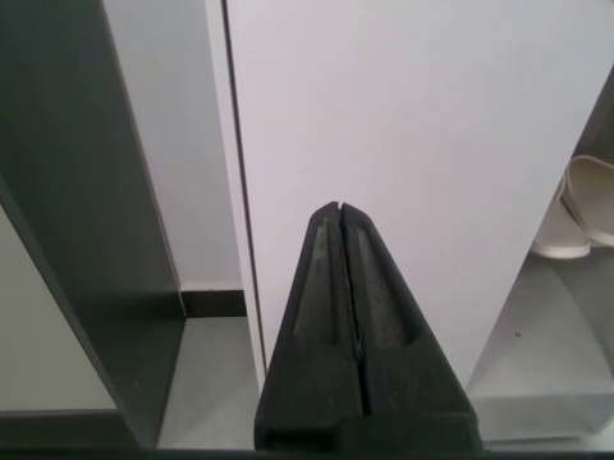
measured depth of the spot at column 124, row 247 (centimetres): 54.8
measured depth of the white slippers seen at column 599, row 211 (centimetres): 49.5
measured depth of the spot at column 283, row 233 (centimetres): 35.9
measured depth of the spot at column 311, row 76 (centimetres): 27.5
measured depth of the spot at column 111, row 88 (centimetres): 51.4
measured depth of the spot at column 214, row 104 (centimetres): 57.3
